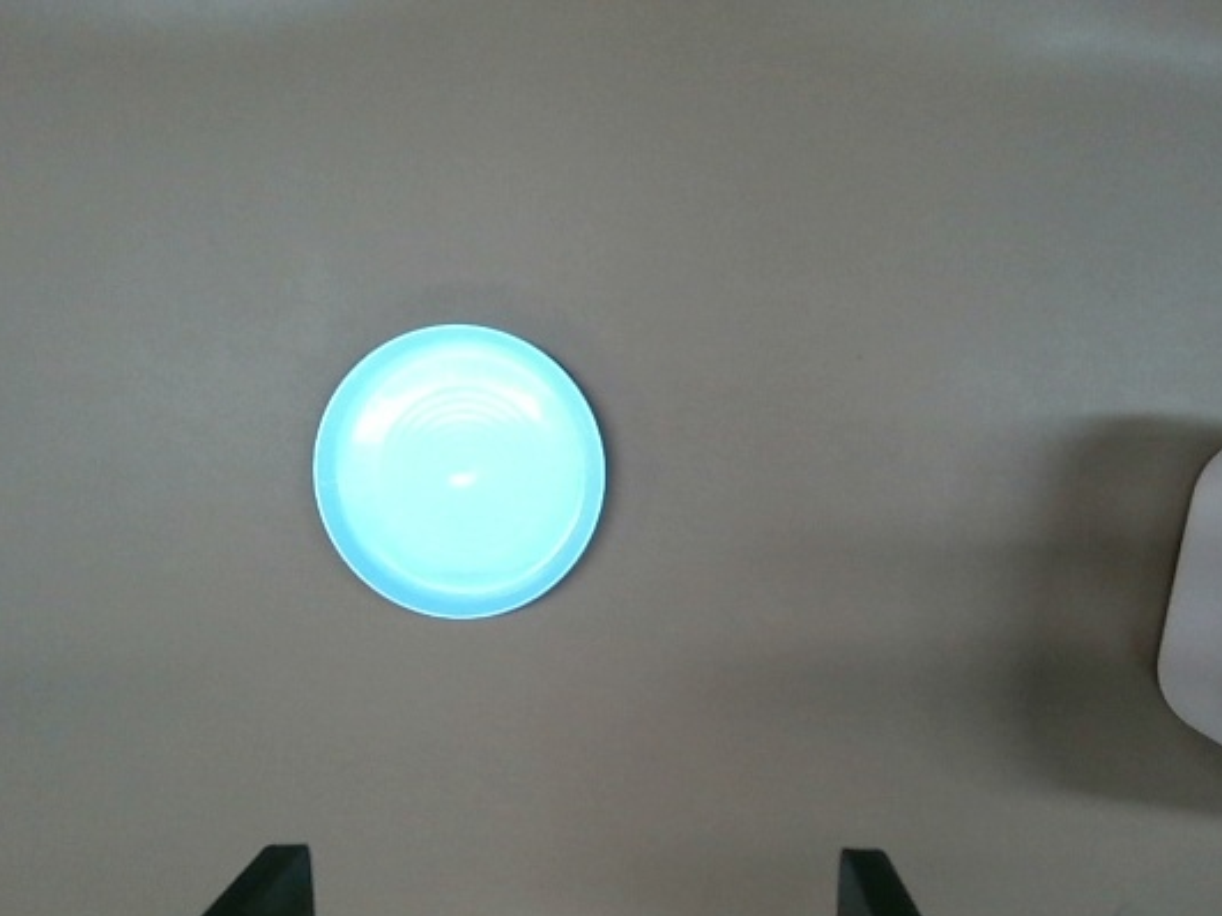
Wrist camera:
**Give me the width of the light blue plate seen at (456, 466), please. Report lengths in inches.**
7.3 in

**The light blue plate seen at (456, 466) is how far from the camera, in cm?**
57.3 cm

